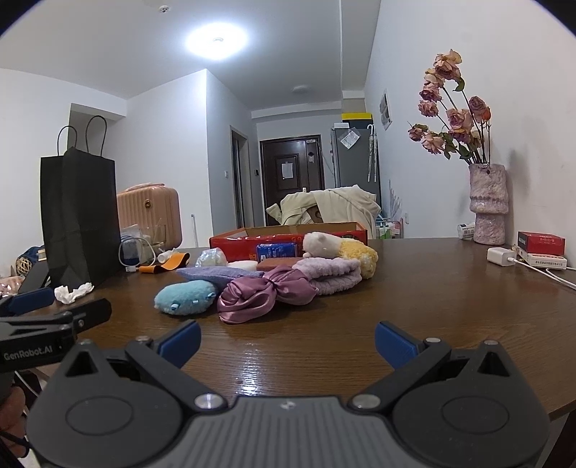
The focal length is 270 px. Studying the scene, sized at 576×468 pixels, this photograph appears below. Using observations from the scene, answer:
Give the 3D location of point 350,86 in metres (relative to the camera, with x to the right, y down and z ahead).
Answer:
(0.866, -2.482, 3.201)

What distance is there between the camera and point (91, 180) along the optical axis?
1.654 ft

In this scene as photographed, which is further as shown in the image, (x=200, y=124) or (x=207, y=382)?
(x=200, y=124)

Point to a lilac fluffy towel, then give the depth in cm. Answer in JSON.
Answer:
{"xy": [331, 274], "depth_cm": 37.5}

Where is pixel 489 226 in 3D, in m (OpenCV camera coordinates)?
(0.581, -0.096, 0.618)

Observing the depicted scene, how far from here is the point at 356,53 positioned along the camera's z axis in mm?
2252

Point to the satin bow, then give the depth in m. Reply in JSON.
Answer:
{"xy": [263, 293], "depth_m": 0.306}

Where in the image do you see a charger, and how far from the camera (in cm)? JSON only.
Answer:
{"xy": [500, 256], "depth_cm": 41.1}

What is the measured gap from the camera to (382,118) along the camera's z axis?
2321 millimetres

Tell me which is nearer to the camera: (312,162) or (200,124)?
(200,124)

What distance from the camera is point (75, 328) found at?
12.8cm

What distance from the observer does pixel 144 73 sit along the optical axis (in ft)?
7.567

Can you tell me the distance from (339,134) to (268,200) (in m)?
2.355

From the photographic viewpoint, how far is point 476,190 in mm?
626

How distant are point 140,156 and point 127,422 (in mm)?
3786

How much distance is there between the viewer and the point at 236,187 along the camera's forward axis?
4.008m

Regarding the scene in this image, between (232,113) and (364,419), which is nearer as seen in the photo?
(364,419)

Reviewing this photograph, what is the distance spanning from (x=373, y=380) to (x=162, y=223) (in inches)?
31.67

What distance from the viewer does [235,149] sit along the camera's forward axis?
3.930 m

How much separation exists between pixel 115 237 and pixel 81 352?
730 millimetres
